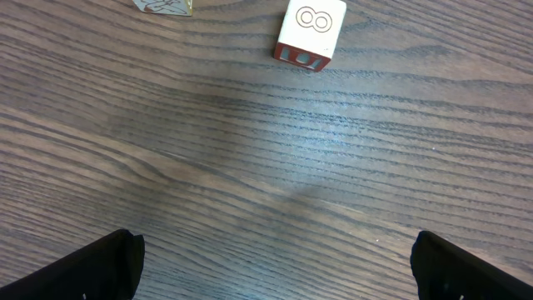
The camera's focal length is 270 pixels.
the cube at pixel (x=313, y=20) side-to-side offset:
right: 2.5 centimeters
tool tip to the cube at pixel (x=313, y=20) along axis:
8.7 centimeters
